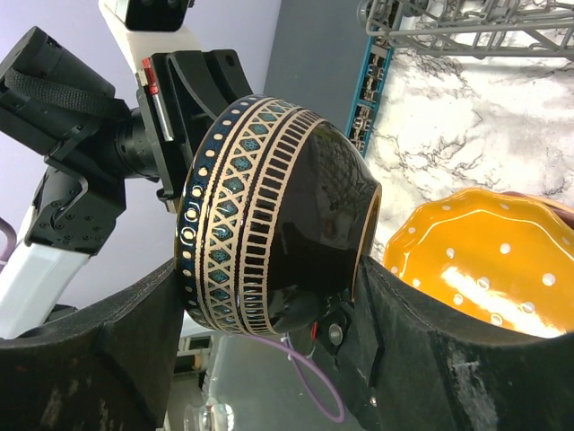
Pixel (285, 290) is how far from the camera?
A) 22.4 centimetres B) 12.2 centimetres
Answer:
B
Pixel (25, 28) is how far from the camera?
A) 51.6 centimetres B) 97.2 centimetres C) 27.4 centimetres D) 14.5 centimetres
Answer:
A
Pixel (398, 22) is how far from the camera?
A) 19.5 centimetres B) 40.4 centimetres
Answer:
B
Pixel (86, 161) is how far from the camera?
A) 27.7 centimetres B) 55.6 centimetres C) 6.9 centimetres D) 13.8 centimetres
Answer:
A
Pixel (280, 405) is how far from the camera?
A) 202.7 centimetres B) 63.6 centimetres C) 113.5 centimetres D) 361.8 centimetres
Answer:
B
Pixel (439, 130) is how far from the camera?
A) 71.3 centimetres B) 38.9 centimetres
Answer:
B
